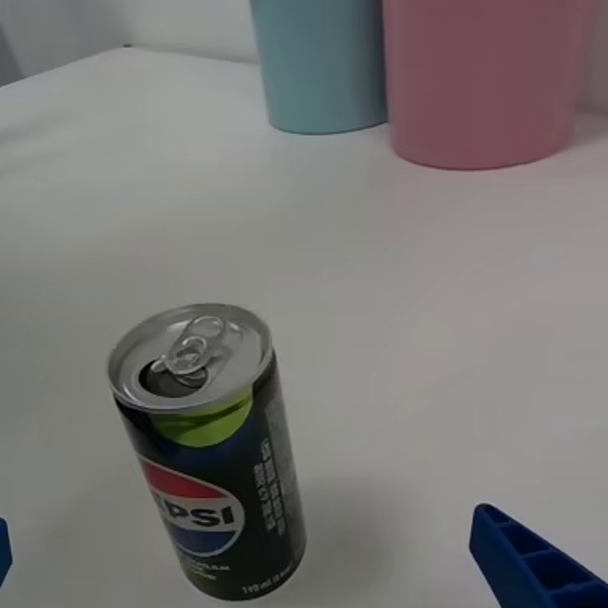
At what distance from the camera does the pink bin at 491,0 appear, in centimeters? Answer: 41.7 centimeters.
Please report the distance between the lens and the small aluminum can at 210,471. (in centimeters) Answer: 18.6 centimeters.
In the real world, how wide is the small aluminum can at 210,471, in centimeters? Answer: 4.7 centimeters.
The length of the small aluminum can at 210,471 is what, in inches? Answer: 4.3 inches.
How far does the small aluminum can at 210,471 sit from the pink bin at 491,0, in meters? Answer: 0.400 meters.
